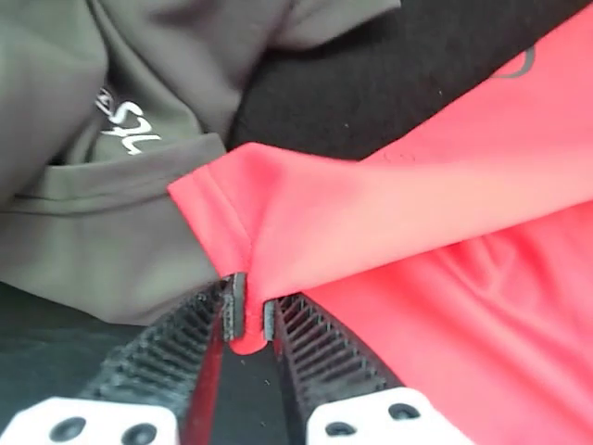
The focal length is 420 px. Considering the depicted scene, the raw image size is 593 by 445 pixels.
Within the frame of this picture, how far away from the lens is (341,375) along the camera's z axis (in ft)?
0.286

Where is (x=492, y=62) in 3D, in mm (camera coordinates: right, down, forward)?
(88, -70, 188)

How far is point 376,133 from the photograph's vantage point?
199 millimetres

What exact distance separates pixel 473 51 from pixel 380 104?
1.80 inches

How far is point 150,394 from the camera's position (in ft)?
0.264

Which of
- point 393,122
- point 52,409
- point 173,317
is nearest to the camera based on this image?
point 52,409

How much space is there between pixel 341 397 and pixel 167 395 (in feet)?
0.110

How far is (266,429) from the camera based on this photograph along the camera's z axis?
226 mm

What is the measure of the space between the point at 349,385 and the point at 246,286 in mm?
54

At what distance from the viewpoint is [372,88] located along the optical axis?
198 millimetres

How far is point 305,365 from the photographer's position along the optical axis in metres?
0.091

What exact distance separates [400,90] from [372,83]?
14 millimetres

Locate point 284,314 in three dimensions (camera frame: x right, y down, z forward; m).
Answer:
(-0.003, 0.026, 0.111)

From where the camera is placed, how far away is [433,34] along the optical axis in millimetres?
191

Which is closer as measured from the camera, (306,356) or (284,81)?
(306,356)

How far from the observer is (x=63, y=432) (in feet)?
0.229

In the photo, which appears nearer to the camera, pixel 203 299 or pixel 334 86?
pixel 203 299
